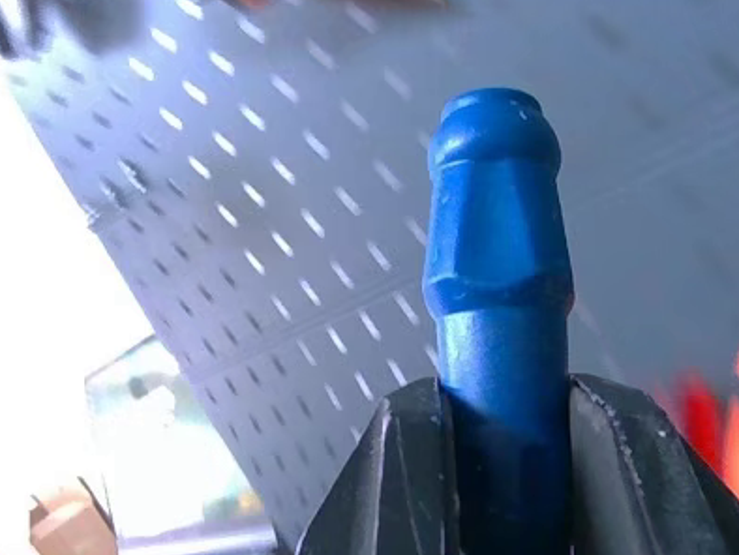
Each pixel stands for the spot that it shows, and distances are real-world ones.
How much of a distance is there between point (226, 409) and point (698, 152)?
31.0cm

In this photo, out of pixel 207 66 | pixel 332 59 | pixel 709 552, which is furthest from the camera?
pixel 207 66

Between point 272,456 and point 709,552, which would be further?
point 272,456

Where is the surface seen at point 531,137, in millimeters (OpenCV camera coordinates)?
(23, -19, 103)

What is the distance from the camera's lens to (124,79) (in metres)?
0.365

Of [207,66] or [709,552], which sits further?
[207,66]

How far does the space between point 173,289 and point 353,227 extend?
0.156m

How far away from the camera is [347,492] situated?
0.078 m

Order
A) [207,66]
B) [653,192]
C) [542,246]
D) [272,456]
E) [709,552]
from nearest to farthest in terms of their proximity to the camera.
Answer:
1. [709,552]
2. [542,246]
3. [653,192]
4. [207,66]
5. [272,456]

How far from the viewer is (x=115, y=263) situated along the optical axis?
1.470 ft

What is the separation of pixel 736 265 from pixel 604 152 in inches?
1.94

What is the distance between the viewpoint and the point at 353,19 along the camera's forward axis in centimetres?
25.7

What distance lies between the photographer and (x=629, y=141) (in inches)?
8.12

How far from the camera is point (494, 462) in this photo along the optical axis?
0.089m

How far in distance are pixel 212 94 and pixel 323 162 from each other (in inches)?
2.53

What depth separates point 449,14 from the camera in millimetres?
232

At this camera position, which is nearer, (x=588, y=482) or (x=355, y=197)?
(x=588, y=482)

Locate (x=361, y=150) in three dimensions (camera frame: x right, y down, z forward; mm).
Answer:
(-2, -46, 280)

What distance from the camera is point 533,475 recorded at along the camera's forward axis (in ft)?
0.290

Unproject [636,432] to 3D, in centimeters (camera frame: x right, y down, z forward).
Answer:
(2.9, 1.7, 7.7)

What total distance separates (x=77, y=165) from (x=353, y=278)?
205mm

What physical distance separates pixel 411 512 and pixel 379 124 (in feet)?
0.698

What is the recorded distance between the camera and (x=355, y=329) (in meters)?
0.320
